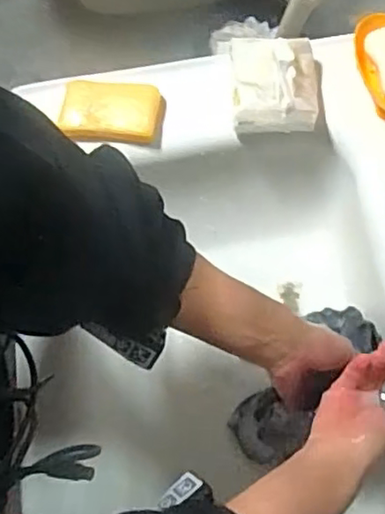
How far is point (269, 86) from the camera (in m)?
0.64
